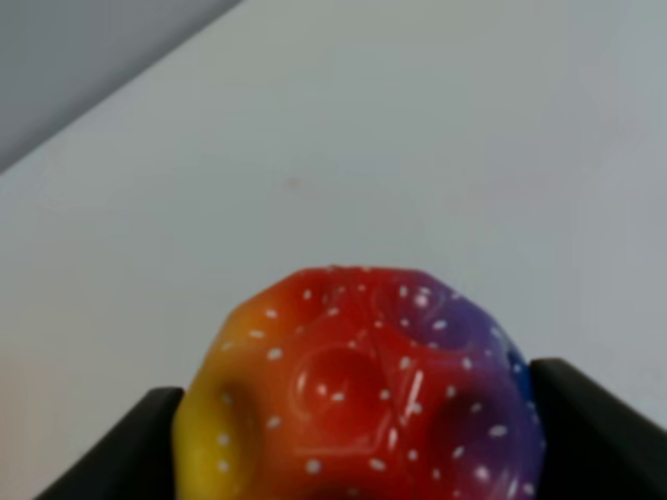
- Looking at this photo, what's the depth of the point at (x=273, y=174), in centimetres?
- 29.8 centimetres
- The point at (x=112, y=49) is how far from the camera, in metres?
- 0.331 metres
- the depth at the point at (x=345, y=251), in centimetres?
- 26.9 centimetres
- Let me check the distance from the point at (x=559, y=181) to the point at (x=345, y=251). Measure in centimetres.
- 9.2 centimetres
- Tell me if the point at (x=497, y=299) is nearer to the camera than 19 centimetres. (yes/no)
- no
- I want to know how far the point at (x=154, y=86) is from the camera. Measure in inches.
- 13.5 inches
